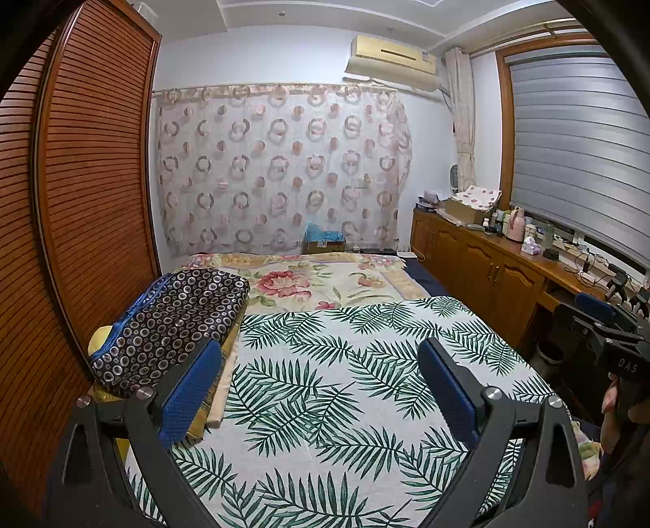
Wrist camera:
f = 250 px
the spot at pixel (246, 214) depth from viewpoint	2.03 m
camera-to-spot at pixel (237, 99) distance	1.64 m
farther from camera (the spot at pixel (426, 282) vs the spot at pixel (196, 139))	the spot at pixel (196, 139)
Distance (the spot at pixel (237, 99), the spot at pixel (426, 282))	1.98 m
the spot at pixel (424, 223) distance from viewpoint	2.08 m
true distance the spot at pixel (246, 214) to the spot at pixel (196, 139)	0.80 m
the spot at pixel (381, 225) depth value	2.21 m
